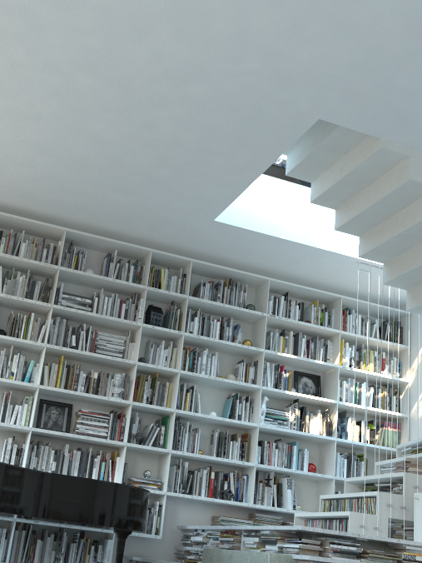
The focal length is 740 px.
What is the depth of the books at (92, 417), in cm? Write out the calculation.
Edges: (75, 415), (109, 418)
Actual span ≈ 30.7 cm
Apparent span = √((109 - 75)² + (418 - 415)²) = 34 px
Depth = focal length · actual span / apparent span = 740 · 30.7 / 34 = 668.2 cm
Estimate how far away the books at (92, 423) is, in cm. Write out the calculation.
Edges: (76, 421), (109, 425)
Actual span ≈ 29.9 cm
Apparent span = √((109 - 76)² + (425 - 421)²) = 33 px
Depth = focal length · actual span / apparent span = 740 · 29.9 / 33 = 670.5 cm
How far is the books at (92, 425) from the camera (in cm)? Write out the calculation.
Edges: (75, 424), (109, 427)
Actual span ≈ 29.8 cm
Apparent span = √((109 - 75)² + (427 - 424)²) = 34 px
Depth = focal length · actual span / apparent span = 740 · 29.8 / 34 = 648.6 cm
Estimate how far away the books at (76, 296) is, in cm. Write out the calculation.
Edges: (62, 293), (91, 300)
Actual span ≈ 28.2 cm
Apparent span = √((91 - 62)² + (300 - 293)²) = 30 px
Depth = focal length · actual span / apparent span = 740 · 28.2 / 30 = 695.6 cm
